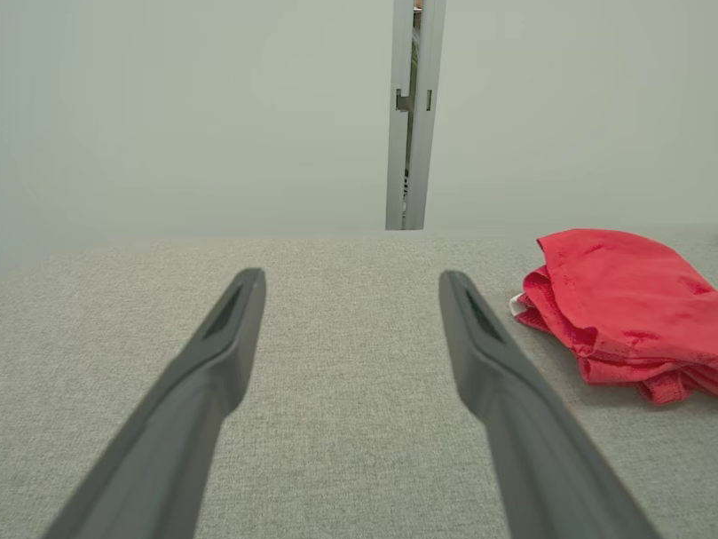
- distance from camera to the surface at [269, 383]: 289 millimetres
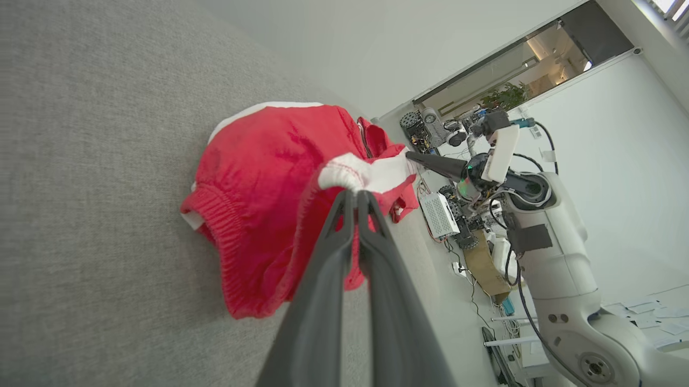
- distance from camera to the surface at [104, 178]: 133 millimetres
